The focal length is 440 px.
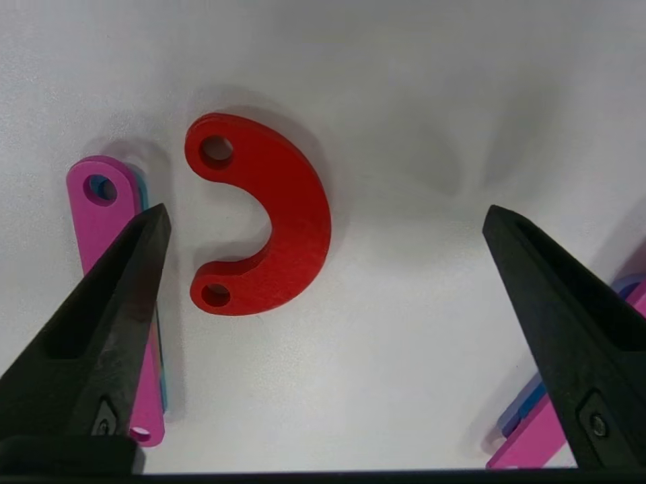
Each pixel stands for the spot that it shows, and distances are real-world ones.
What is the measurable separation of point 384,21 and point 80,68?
0.271ft

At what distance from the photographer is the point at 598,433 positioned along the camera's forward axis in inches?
3.18

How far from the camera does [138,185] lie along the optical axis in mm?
128

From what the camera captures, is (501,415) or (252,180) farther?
(501,415)

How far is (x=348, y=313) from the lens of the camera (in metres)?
0.158

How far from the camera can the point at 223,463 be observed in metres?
0.205

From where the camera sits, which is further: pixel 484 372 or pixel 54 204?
pixel 484 372

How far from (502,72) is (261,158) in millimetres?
69

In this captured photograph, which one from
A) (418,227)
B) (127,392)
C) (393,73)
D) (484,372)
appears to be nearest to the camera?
(127,392)

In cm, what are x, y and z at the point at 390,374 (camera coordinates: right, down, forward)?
(2.6, 5.2, 17.4)

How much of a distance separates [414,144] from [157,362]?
0.400 ft

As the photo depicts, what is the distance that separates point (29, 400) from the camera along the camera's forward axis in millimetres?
66

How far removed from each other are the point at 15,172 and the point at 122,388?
8.7 centimetres

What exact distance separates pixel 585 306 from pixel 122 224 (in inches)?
4.68

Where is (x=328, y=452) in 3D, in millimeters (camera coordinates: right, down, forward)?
(2, 97, 200)

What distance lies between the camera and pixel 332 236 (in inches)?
5.58

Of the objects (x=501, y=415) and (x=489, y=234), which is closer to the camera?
(x=489, y=234)

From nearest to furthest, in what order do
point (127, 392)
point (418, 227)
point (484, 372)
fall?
point (127, 392) < point (418, 227) < point (484, 372)

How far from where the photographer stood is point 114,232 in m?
0.128

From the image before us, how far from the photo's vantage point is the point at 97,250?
5.15 inches

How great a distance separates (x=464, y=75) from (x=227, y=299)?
0.329 feet

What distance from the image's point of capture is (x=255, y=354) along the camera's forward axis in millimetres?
169

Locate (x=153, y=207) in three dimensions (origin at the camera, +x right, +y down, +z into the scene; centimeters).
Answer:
(-5.0, -1.0, 12.5)
